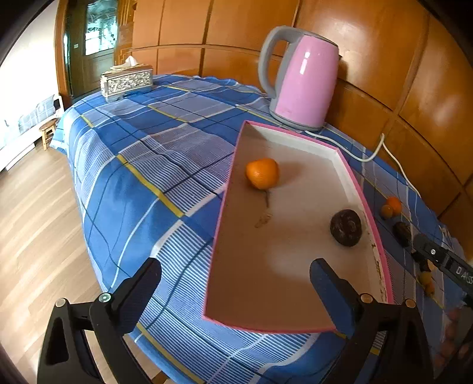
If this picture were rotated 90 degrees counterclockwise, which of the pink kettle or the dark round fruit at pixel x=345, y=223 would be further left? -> The pink kettle
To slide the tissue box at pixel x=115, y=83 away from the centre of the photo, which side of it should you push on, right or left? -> Right
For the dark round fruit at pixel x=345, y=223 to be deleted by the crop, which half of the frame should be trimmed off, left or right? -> Right
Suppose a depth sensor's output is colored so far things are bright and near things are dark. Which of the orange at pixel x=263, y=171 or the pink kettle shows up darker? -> The orange
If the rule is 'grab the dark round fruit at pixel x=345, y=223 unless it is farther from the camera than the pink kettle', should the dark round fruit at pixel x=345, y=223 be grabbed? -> Yes
